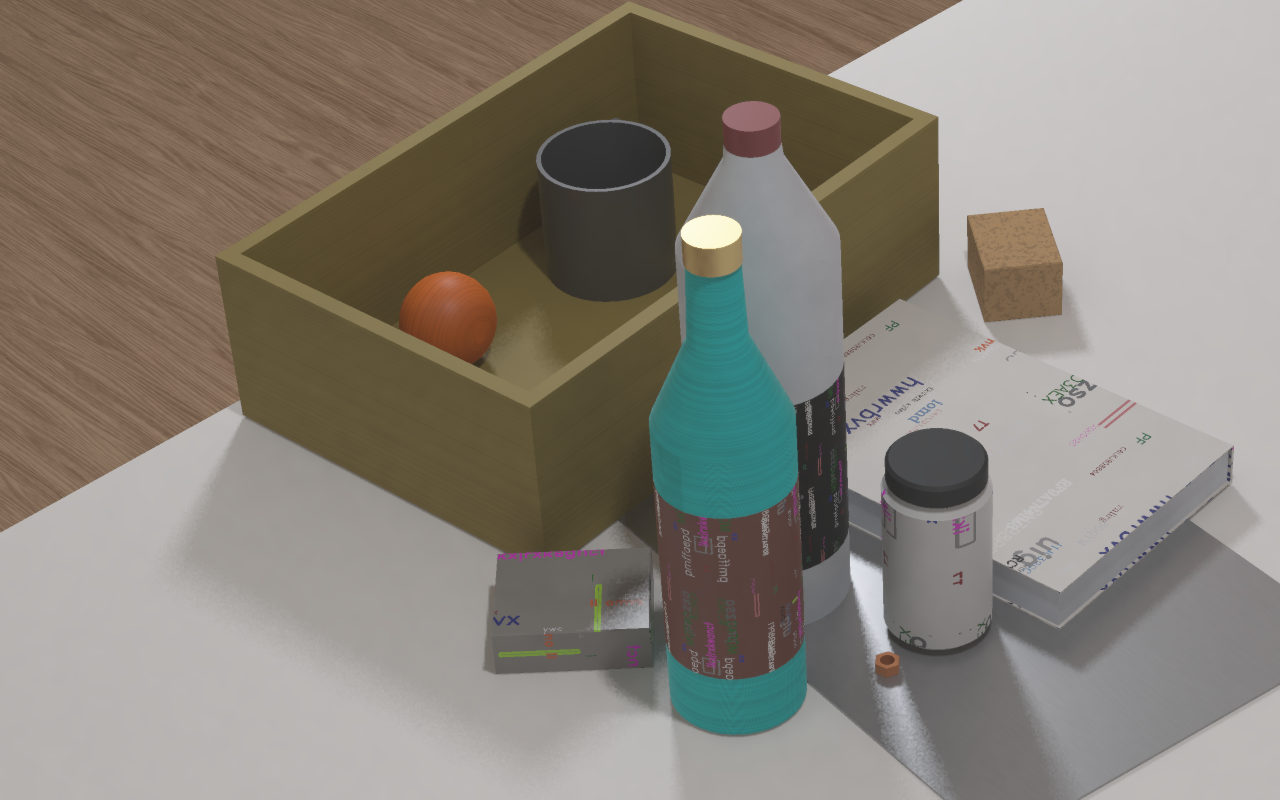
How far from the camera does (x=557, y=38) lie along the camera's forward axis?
3.594 m

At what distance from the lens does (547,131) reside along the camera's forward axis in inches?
80.76

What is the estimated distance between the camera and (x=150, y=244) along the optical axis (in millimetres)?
3294

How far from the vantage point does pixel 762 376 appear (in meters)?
1.562

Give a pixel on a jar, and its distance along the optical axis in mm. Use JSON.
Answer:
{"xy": [937, 539], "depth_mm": 1661}

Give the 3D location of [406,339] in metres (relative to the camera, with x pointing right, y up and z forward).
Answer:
(-0.135, 0.035, 1.781)

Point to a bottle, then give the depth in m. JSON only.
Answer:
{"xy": [727, 506], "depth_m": 1.577}

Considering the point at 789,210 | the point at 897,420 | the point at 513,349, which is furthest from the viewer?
the point at 513,349

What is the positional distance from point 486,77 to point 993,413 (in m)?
1.775

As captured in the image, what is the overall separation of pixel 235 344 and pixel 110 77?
1.760 meters

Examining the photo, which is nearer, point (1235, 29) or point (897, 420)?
point (897, 420)

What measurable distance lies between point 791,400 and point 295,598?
336 millimetres

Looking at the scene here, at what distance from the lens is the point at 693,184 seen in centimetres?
211.3

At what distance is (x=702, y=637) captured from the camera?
5.361 ft

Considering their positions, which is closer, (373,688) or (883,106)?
(373,688)

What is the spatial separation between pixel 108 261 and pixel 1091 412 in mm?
1667

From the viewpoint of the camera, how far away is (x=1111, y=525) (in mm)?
1750

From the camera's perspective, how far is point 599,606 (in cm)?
172.2

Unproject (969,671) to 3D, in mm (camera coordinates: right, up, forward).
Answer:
(182, -150, 1699)
